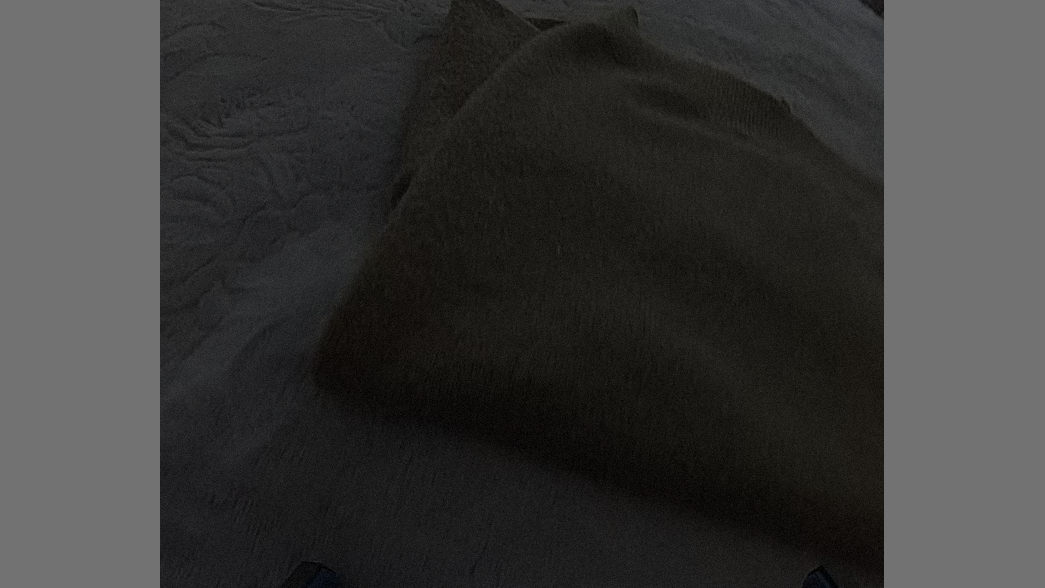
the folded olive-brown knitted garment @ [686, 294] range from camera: 171 millimeters.
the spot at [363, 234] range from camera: 168 millimeters.
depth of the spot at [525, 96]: 197 millimeters.
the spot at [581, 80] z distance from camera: 229 millimeters.
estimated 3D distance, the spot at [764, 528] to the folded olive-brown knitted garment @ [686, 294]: 74 millimeters.
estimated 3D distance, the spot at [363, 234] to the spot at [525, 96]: 77 millimeters.
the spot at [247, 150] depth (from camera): 176 millimeters.
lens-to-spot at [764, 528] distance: 143 millimeters.
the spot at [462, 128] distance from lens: 171 millimeters.
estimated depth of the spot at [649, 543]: 132 millimeters.
